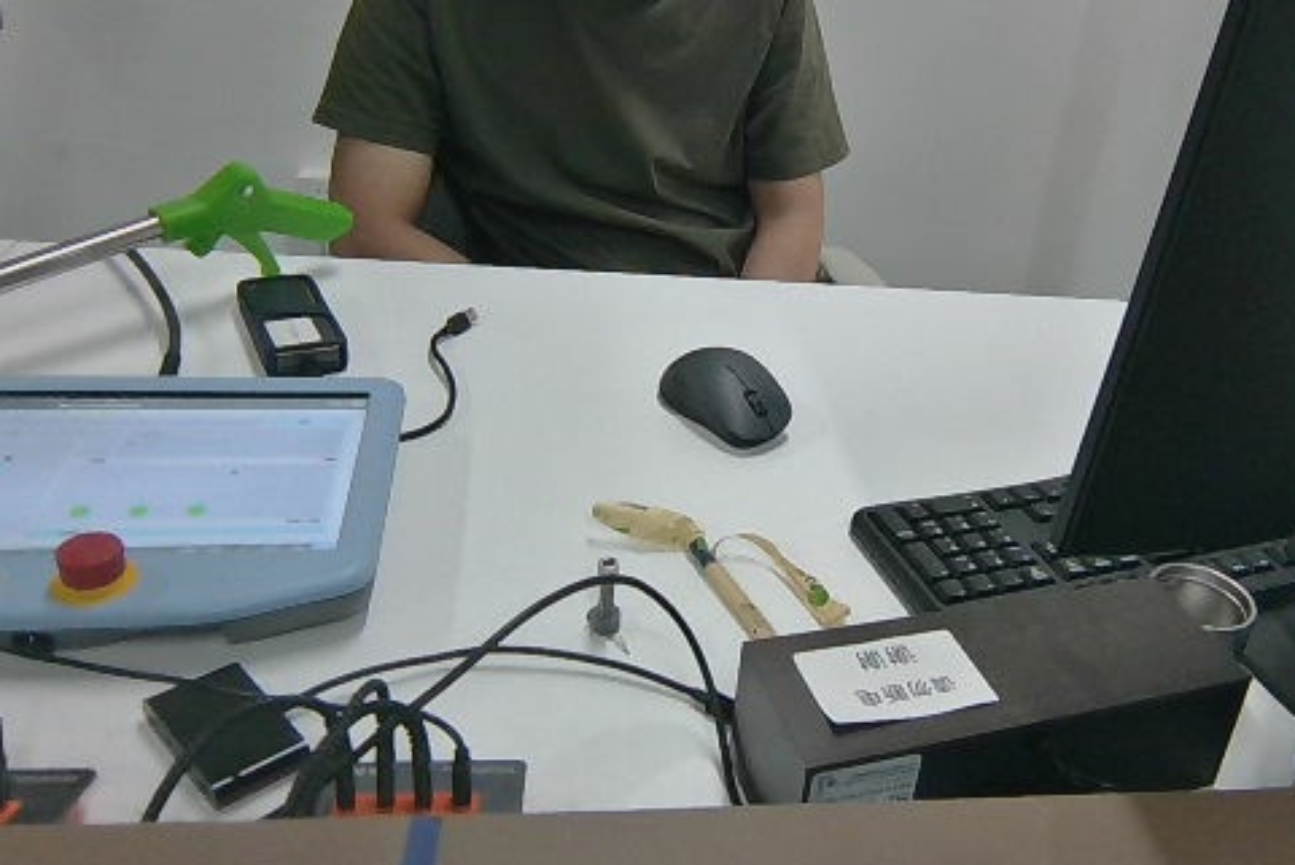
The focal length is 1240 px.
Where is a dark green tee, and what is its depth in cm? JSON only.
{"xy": [596, 111], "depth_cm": 122.2}
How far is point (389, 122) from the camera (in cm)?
117.7
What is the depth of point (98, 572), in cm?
57.7
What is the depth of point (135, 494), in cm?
66.0
